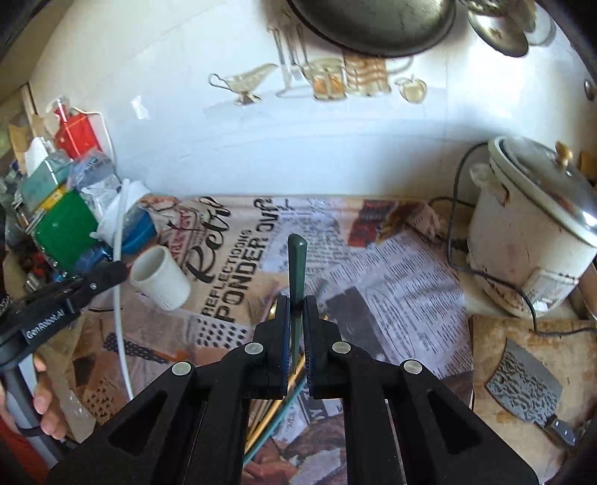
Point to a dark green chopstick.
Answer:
(297, 261)

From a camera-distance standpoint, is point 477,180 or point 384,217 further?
point 384,217

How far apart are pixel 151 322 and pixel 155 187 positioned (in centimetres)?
38.6

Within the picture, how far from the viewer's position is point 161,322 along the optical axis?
1.198 feet

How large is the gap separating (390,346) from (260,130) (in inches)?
16.49

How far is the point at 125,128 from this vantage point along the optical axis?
42.4cm

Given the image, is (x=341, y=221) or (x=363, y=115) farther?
(x=341, y=221)

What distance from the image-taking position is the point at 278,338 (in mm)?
84

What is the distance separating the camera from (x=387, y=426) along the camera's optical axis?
0.041 metres

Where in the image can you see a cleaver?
[525,387]

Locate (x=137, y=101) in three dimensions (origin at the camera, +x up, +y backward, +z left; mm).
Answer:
(335, -364, 358)

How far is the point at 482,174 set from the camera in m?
0.225

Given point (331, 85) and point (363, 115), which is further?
point (363, 115)

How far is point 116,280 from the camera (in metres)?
0.148

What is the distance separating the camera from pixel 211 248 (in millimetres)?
484

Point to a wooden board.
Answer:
[485, 336]

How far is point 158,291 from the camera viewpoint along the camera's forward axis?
33.9 cm

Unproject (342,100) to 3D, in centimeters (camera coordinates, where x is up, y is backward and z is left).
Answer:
(23.7, -31.5, -8.2)

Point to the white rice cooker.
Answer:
(533, 238)

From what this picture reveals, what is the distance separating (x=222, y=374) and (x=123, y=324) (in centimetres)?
47.5

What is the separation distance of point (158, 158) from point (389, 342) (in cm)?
62.4
